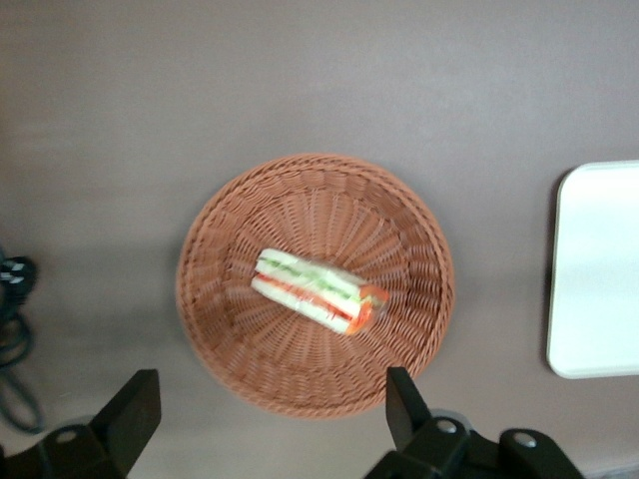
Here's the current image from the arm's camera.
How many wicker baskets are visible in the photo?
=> One wicker basket.
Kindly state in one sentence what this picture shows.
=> The picture shows a sandwich in a round woven basket on a grey surface, viewed from above with black gripper jaws in the foreground.
Which is farther away in this picture, the spot at (508, 279) or the sandwich @ (318, 290)?
=> the spot at (508, 279)
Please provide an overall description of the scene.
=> A round, reddish-brown wicker basket rests on a plain grey surface and holds a sandwich with white, green and orange-red layers. A pale, flat object with rounded corners is partly visible at the right edge, and a black cable lies at the left edge. The black jaws of a gripper extend into view from the bottom.
